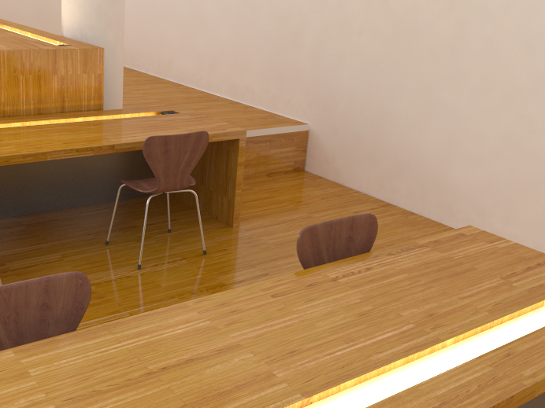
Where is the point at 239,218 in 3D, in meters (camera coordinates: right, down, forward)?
(-0.20, 0.09, 4.22)

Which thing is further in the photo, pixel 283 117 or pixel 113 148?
pixel 283 117

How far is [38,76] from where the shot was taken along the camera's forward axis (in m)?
3.94

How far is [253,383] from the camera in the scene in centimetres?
161

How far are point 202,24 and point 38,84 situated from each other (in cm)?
268

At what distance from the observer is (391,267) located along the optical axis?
2324 mm

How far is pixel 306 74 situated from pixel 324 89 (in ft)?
0.74

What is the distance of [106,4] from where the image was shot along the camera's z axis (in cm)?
452

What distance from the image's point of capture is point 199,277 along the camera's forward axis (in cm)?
351

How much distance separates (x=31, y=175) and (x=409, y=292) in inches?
105

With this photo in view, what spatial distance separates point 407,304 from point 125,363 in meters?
0.86

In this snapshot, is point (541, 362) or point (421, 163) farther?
point (421, 163)

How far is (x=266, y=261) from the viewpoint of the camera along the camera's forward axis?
379 centimetres

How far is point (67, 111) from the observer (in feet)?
13.5

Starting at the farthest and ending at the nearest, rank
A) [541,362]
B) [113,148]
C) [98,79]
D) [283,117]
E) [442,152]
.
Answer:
[283,117] > [442,152] > [98,79] > [113,148] > [541,362]

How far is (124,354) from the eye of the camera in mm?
1670

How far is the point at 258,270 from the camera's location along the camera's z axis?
12.0ft

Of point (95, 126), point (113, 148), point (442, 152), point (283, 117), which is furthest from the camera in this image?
point (283, 117)

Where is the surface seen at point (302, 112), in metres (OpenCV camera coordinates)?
(0.23, -0.72, 5.50)

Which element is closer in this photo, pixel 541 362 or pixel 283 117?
pixel 541 362

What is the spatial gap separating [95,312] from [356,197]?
2.43 meters

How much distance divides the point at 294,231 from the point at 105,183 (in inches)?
48.5

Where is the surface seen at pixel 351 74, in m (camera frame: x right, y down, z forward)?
(0.57, -0.93, 5.04)
